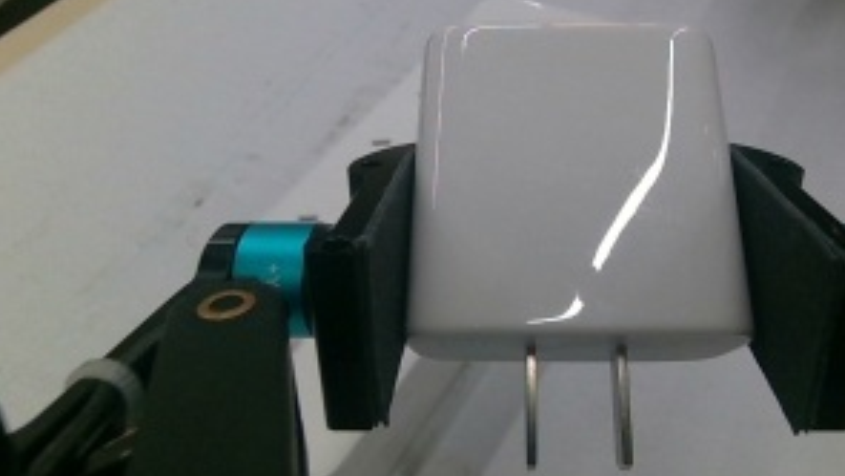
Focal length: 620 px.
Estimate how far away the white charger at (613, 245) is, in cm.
8.0
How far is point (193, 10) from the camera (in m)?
0.401
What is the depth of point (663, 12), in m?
0.333
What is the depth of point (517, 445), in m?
0.194
